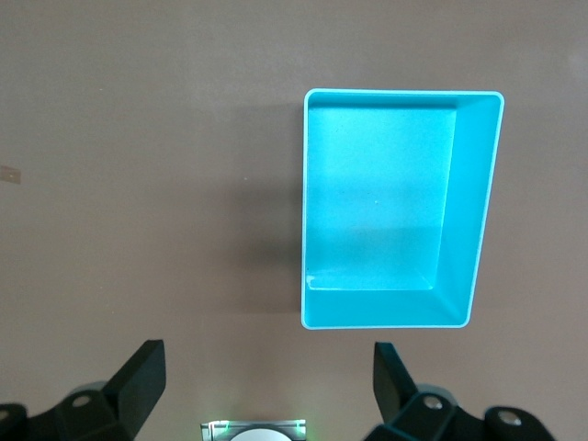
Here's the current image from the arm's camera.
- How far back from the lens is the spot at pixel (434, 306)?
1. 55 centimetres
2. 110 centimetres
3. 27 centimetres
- 1. 55 centimetres
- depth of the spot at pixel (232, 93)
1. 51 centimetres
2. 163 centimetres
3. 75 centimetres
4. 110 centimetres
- 1. 51 centimetres
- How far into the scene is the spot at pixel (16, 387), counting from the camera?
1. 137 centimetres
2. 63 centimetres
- 2. 63 centimetres
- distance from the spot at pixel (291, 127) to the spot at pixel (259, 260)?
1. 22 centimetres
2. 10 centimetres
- 1. 22 centimetres
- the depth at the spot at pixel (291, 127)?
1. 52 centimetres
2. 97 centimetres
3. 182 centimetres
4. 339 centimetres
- 1. 52 centimetres
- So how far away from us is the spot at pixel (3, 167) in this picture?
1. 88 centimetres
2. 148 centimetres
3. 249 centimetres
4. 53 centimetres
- 4. 53 centimetres
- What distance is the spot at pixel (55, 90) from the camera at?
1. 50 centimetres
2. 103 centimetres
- 1. 50 centimetres
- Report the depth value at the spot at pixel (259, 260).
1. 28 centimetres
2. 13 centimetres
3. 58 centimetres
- 3. 58 centimetres
